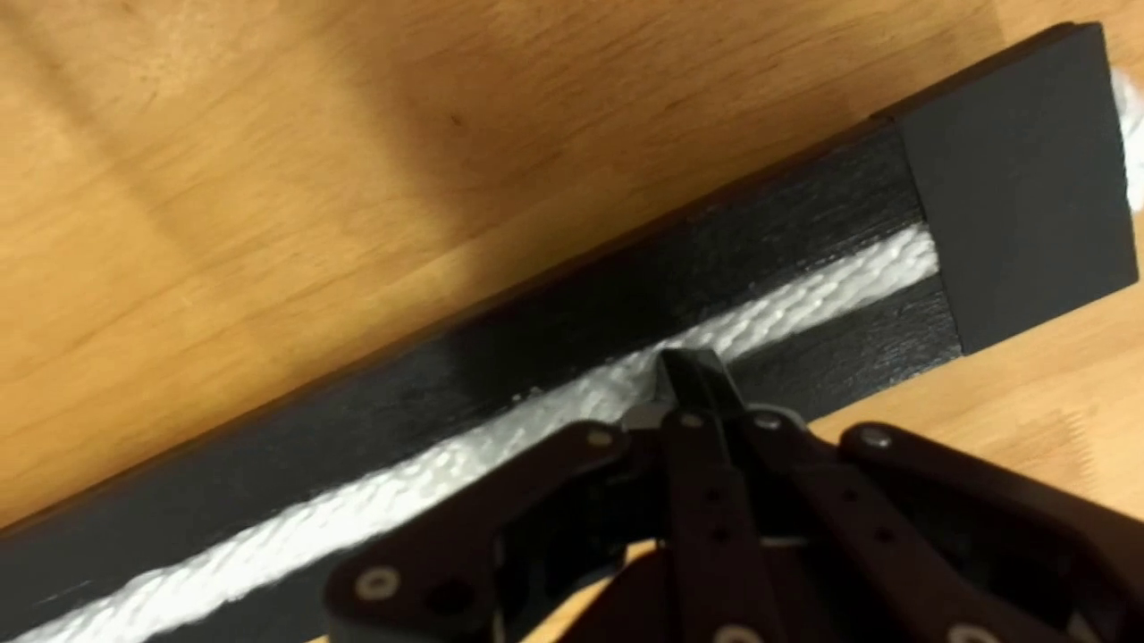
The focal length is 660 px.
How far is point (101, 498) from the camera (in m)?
0.170
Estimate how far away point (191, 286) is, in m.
0.208
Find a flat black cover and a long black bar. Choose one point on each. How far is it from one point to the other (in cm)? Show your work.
Flat black cover: pixel (1019, 196), depth: about 15.4 cm
Long black bar: pixel (572, 331), depth: about 16.1 cm
Difference across the image: about 11.0 cm
Depth difference = 16.1 - 15.4 = 0.7 cm
Total distance = sqrt(difference across the image^2 + depth difference^2) = sqrt(11.0^2 + 0.7^2) = 11.0 cm
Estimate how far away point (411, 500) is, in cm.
17.5
